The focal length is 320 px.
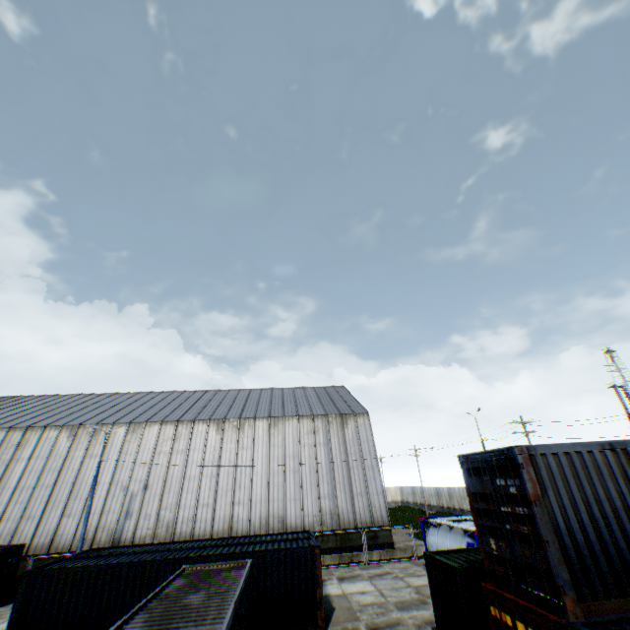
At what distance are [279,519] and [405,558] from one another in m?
9.93

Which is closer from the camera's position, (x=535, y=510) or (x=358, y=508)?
(x=535, y=510)

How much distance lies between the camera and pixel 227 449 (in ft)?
94.8

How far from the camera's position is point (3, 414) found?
32.4m

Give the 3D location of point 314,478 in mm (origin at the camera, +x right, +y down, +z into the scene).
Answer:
(-44, 14496, 27859)

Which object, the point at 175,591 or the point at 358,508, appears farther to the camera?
the point at 358,508

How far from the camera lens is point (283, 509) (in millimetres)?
26141

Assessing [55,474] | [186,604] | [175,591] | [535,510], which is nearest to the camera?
[535,510]

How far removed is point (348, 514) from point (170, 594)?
806 inches

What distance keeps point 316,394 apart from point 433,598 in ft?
97.2

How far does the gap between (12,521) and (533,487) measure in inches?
1380

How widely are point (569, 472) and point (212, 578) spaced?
10988 millimetres

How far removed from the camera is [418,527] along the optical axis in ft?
122

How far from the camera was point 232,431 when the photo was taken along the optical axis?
29969 mm

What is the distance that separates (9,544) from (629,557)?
106 feet

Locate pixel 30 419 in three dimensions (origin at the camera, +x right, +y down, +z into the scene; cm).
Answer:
(-2779, 1022, 3072)

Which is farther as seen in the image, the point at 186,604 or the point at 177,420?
the point at 177,420

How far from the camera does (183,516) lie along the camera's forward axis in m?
25.3

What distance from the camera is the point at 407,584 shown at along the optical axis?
18.1 m

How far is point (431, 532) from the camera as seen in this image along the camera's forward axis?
19.8 meters

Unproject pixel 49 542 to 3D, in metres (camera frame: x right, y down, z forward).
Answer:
(-19.79, 17.00, 23.50)

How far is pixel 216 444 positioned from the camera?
95.5 ft

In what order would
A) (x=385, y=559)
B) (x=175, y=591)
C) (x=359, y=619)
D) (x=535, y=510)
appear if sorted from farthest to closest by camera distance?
(x=385, y=559)
(x=359, y=619)
(x=175, y=591)
(x=535, y=510)
